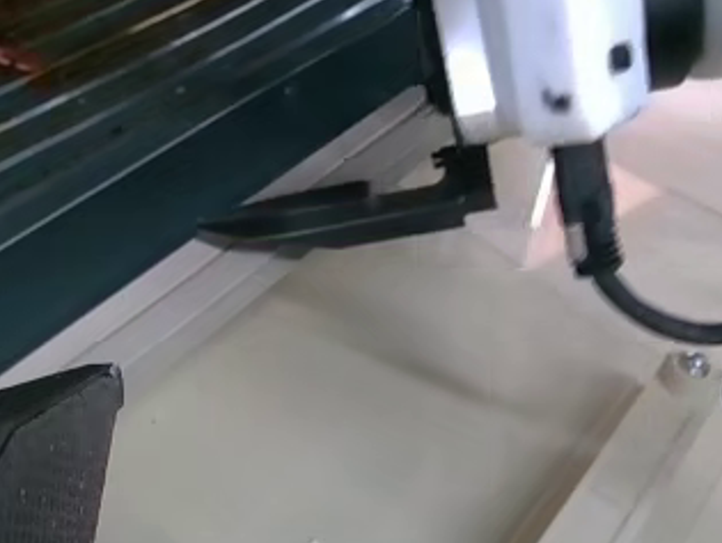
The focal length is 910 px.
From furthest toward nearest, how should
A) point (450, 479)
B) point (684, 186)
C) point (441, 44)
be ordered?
point (684, 186) > point (450, 479) > point (441, 44)

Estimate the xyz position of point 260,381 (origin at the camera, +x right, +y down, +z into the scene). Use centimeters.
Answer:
(-3.1, 3.4, 27.8)

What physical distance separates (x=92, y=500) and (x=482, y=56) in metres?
0.14

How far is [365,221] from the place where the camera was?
25.6 centimetres

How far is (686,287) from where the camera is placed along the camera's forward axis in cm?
33.3

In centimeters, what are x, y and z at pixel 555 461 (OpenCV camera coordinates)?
(5.8, 5.7, 27.2)

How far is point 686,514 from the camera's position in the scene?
0.27 m

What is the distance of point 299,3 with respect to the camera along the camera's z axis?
0.30m

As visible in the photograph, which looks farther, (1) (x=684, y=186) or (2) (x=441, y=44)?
(1) (x=684, y=186)

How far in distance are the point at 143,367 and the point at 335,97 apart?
106mm

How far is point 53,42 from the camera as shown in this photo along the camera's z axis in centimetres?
27.7

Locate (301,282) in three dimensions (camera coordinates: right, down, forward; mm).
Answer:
(-20, 4, 309)

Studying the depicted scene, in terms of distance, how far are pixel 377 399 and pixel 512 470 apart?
46 mm

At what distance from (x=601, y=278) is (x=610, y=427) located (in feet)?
0.28

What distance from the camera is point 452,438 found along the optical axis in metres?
0.27

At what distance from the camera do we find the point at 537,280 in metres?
0.33

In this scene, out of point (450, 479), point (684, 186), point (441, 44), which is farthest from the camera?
point (684, 186)

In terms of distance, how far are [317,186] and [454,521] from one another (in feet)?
0.37

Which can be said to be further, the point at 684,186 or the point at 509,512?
the point at 684,186

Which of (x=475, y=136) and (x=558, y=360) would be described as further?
(x=558, y=360)

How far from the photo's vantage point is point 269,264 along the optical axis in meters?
0.29

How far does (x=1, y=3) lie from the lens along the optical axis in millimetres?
290

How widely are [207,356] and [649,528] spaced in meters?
0.14
